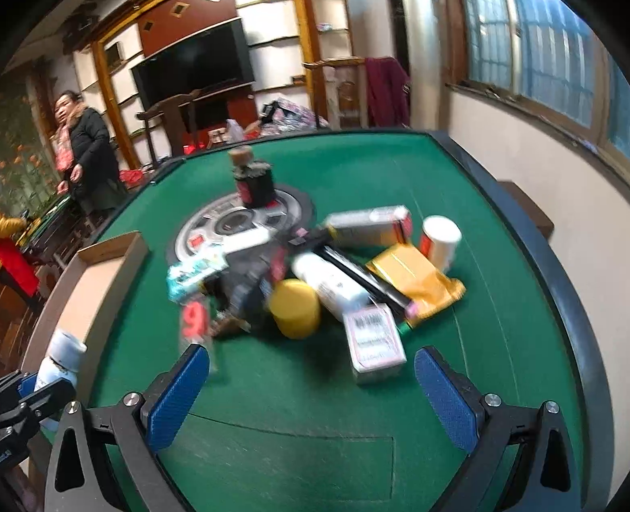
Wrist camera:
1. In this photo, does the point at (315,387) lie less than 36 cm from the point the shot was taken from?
Yes
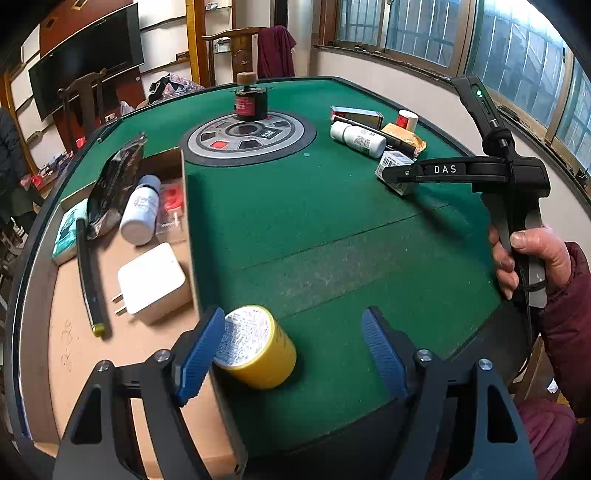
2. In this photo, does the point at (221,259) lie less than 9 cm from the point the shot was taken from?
No
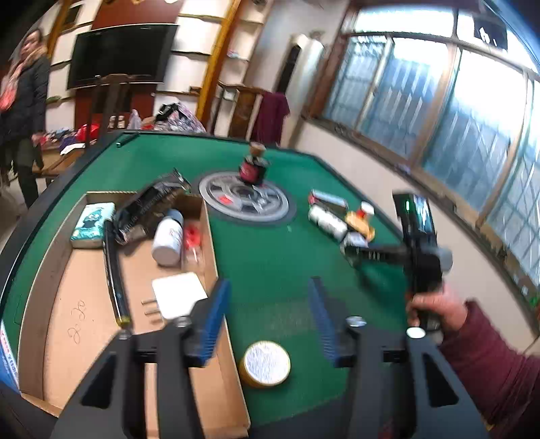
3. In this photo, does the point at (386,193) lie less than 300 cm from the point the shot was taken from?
Yes
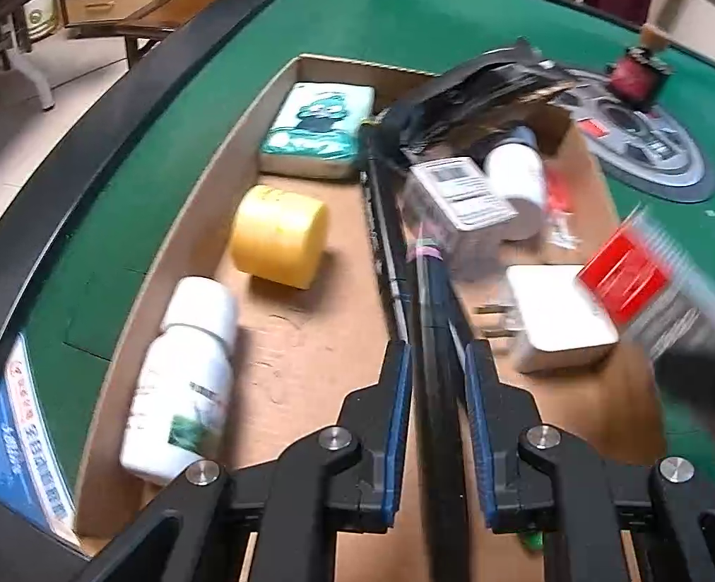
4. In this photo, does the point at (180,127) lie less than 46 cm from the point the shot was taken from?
Yes
